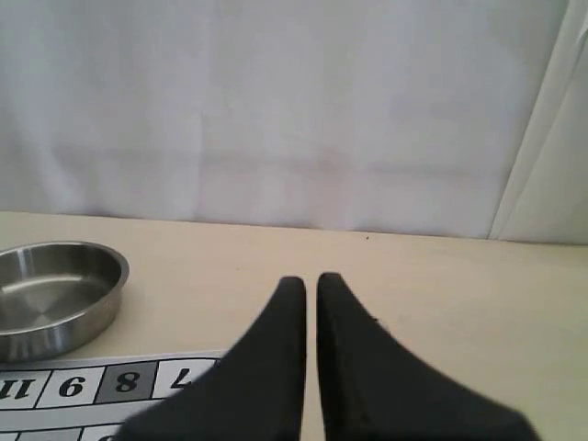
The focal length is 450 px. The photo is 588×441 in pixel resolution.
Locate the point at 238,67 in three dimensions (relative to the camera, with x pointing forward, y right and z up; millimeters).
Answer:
(636, -77, 189)

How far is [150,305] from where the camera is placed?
513 mm

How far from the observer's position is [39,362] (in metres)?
0.422

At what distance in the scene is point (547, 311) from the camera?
1.792 ft

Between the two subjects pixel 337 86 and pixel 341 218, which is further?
pixel 341 218

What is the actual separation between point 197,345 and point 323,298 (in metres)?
0.387

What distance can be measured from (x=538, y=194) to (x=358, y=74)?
0.329 metres

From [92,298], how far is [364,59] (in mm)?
461

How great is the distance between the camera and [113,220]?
0.720 m

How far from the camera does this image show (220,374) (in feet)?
0.231

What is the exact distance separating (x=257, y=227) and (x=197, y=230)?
95mm

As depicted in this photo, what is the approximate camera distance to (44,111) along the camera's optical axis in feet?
2.193

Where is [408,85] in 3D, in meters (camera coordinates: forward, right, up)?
(0.641, 0.162, 0.165)

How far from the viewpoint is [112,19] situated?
0.615 metres

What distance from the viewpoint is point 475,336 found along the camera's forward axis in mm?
492

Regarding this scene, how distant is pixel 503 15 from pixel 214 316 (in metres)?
0.529

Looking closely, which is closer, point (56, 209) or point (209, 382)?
point (209, 382)

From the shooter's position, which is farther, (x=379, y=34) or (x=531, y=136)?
(x=531, y=136)

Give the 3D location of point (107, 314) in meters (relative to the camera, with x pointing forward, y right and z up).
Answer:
(0.458, -0.186, -0.113)

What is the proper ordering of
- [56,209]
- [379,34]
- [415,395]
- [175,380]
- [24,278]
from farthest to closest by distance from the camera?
[56,209] → [379,34] → [24,278] → [175,380] → [415,395]

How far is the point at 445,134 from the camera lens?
0.668 metres

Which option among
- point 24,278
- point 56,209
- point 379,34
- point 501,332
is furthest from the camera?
point 56,209

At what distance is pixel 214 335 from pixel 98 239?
0.286 m
